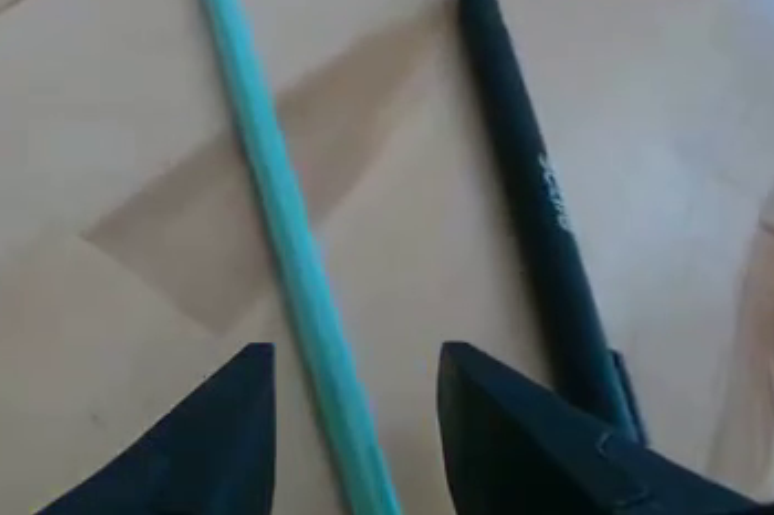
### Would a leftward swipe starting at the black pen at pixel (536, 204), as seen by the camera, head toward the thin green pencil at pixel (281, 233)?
Yes.

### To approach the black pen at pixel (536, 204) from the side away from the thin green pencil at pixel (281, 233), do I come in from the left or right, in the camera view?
Right.

